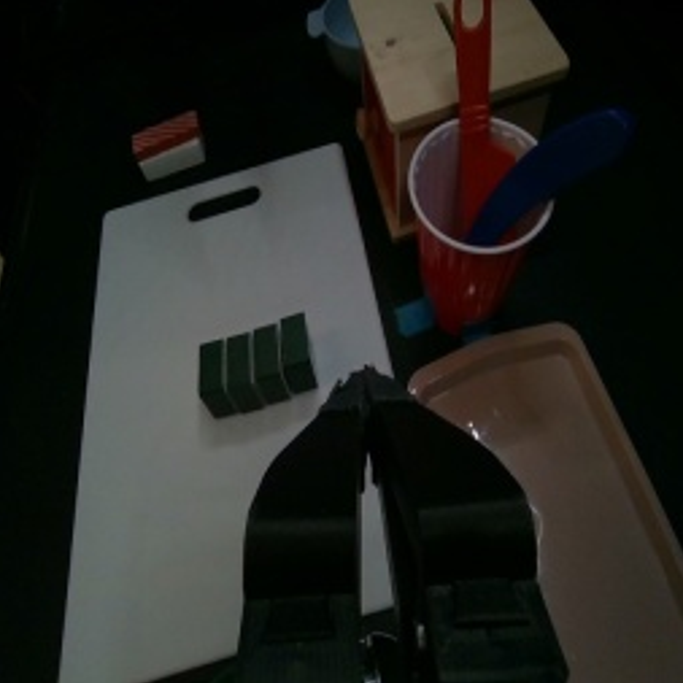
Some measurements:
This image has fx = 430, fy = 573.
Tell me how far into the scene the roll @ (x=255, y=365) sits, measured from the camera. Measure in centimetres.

33.8 cm

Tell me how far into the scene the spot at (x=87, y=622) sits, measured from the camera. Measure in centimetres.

31.2 cm

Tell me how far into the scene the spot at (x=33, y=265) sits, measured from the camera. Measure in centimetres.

47.2 cm

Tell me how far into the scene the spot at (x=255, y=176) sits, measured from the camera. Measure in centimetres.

48.4 cm

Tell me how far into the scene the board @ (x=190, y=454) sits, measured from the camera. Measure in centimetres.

35.6 cm

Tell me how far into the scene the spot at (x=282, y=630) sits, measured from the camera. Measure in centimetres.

6.8 cm

